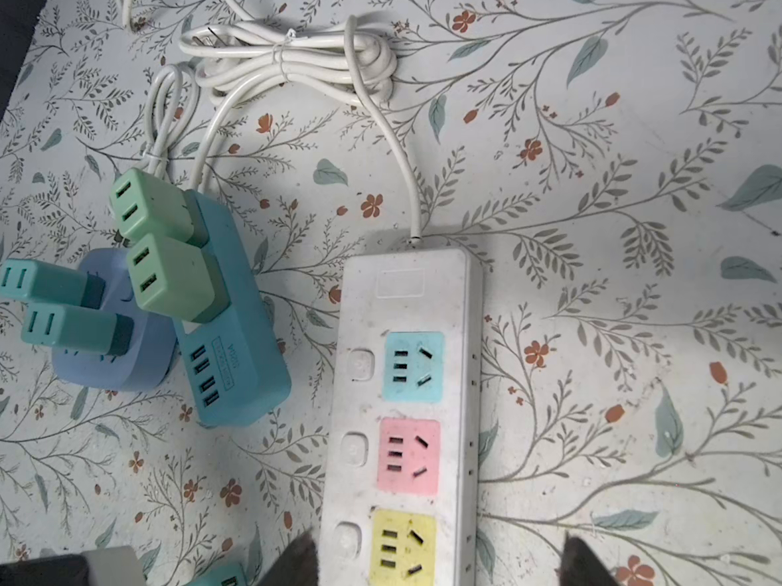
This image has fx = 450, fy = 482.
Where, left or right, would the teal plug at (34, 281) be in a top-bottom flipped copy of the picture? left
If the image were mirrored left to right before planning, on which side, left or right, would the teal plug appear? right
